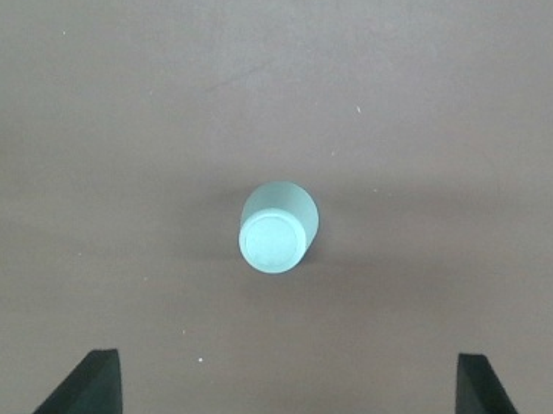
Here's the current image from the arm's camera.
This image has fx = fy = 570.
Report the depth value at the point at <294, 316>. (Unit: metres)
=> It's 0.585 metres away.
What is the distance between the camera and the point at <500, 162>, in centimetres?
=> That's 53.4 centimetres.
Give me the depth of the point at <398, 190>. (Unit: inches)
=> It's roughly 21.6 inches from the lens.
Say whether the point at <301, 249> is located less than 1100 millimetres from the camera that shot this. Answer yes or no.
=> yes
